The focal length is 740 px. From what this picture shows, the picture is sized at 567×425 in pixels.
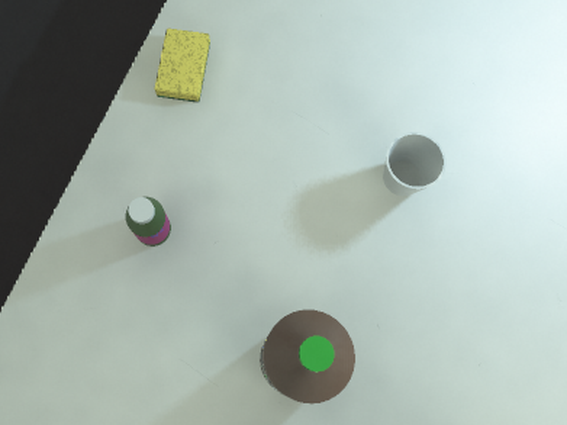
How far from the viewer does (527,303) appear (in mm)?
994

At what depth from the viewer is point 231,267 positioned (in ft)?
3.225

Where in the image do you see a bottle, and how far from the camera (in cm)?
(148, 221), 87.8 cm

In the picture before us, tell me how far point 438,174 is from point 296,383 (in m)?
0.364

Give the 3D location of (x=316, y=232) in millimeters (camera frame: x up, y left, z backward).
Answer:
(-26, -43, -999)

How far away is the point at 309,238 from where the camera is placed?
3.270 feet

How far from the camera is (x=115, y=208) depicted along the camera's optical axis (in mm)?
991

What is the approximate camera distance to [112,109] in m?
1.020

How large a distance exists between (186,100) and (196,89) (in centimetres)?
3.2

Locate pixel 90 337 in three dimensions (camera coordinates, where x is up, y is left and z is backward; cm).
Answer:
(-16.1, 25.1, -95.5)

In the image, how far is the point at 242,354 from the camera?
0.961 meters

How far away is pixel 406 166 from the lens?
102.0 cm

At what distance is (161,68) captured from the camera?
1.007 metres
